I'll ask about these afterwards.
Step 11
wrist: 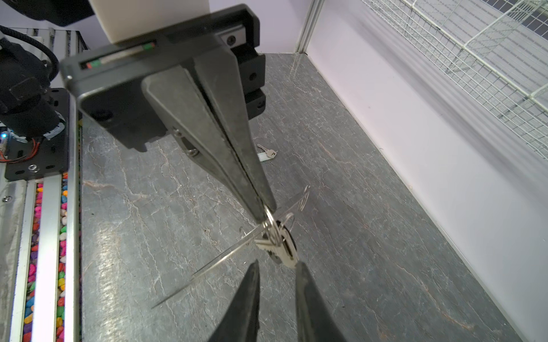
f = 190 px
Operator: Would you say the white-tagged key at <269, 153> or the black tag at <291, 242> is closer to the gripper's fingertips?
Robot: the black tag
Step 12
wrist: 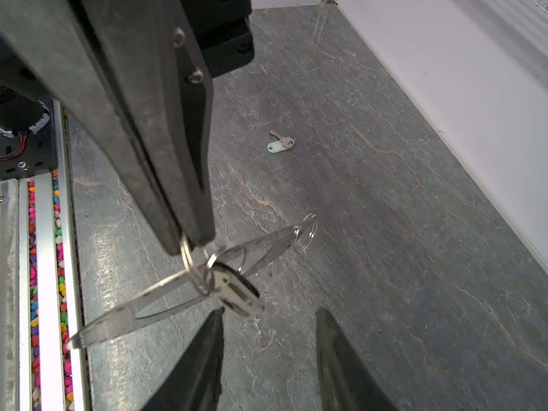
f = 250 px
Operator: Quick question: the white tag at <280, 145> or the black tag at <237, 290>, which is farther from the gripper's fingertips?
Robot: the white tag
